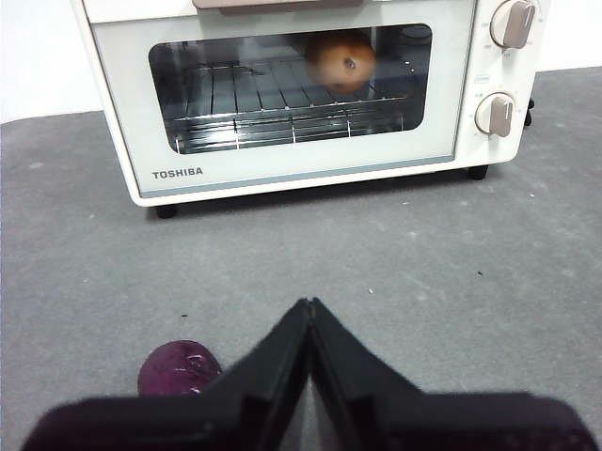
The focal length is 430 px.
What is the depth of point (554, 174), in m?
0.449
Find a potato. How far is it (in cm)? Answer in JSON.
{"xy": [340, 60], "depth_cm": 34.5}
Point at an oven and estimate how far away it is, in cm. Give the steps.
Pixel: (310, 159)
Edge pixels: (103, 108), (530, 108)
Apparent size = 530 - 103 = 427 px
True size ≈ 36.2 cm
Distance = focal length · true size / apparent size = 430 · 36.2 / 427 = 36.5 cm
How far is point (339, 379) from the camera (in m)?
0.083
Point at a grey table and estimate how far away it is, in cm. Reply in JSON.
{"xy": [451, 272], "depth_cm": 32.4}
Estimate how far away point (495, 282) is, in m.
0.312
